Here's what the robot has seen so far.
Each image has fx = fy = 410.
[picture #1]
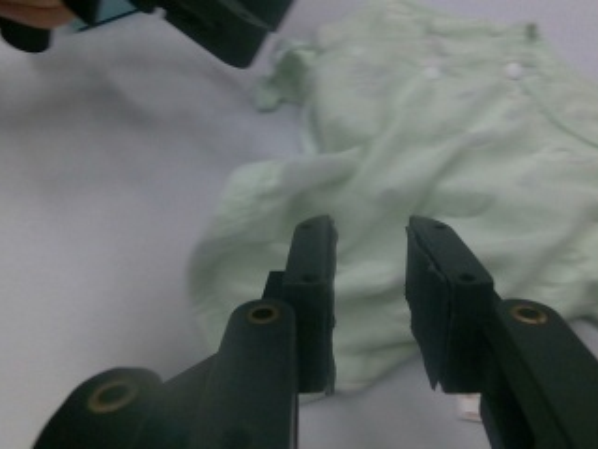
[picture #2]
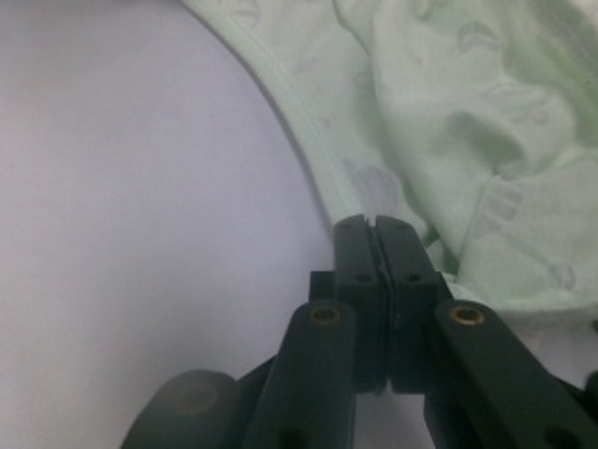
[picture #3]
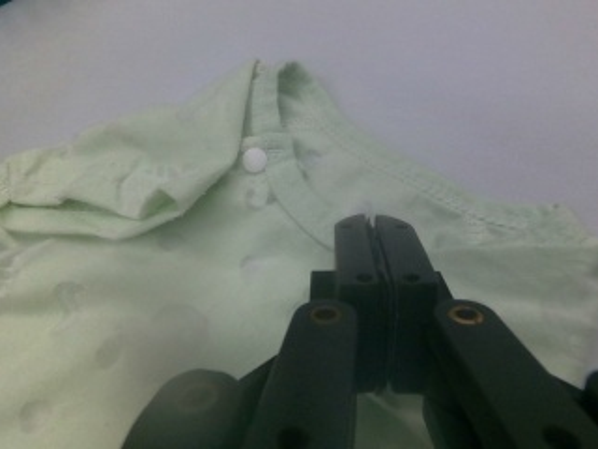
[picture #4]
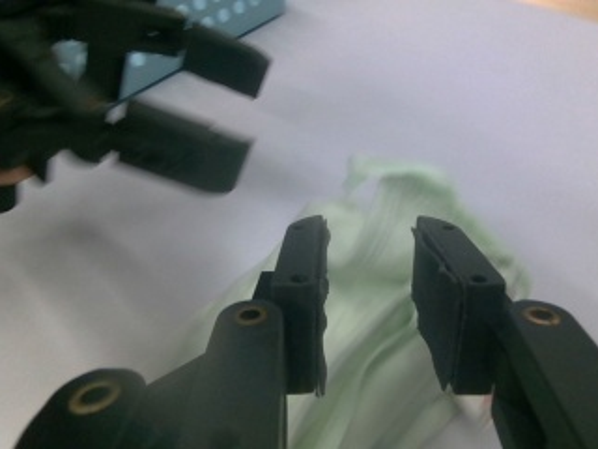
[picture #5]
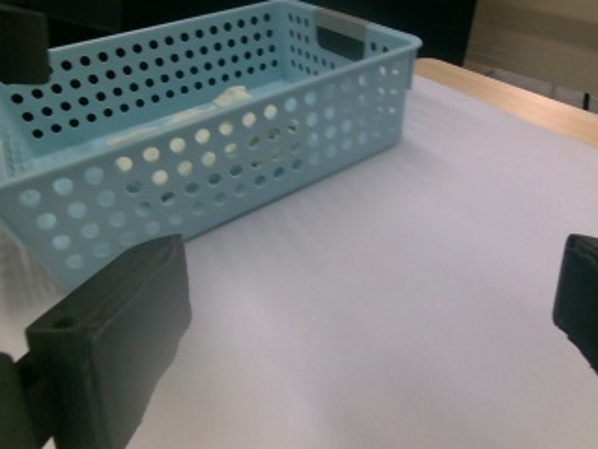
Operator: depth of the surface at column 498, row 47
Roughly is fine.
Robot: Approximately 136 cm.
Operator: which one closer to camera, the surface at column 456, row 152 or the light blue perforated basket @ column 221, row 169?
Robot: The light blue perforated basket @ column 221, row 169 is in front.
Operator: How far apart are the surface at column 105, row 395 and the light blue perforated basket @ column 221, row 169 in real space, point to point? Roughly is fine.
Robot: That's roughly 20 cm.
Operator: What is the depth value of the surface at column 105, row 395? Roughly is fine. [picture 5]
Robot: I'd estimate 6 cm.
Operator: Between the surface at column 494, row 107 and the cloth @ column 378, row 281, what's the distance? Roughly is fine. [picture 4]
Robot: Around 14 cm, point to point.
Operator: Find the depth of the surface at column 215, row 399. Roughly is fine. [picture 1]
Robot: 5 cm from the camera.
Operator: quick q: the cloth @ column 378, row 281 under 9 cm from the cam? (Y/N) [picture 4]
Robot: N
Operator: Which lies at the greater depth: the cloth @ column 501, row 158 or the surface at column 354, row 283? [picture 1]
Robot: The cloth @ column 501, row 158 lies farther out.
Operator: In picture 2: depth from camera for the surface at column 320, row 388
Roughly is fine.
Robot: 5 cm from the camera.
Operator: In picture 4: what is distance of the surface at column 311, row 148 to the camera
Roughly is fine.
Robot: The camera is 24 cm from the surface at column 311, row 148.
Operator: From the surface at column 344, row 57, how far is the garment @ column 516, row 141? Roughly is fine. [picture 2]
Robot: Roughly 6 cm in a straight line.
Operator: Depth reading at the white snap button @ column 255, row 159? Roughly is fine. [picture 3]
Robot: 14 cm, roughly.
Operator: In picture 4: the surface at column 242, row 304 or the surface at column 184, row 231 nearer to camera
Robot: The surface at column 242, row 304, by the look of it.
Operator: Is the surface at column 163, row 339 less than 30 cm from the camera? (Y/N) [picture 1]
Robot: Y
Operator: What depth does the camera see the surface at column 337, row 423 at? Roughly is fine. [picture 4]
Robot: Somewhere near 14 cm.
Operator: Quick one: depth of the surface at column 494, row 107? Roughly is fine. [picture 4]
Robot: Approximately 23 cm.
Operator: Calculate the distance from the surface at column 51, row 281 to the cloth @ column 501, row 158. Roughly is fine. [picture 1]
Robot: roughly 20 cm
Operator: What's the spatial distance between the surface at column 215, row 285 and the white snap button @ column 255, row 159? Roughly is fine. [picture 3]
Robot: About 5 cm.
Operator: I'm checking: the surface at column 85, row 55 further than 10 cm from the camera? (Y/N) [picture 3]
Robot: Y
